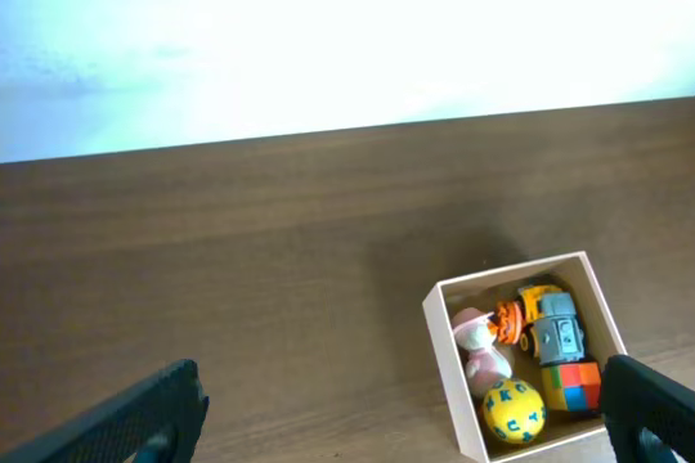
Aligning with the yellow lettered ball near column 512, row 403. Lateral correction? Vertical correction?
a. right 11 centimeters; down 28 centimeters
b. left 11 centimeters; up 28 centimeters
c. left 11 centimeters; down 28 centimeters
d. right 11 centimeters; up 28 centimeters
a.
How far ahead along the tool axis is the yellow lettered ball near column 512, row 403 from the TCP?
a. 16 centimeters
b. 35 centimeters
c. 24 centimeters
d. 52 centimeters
c.
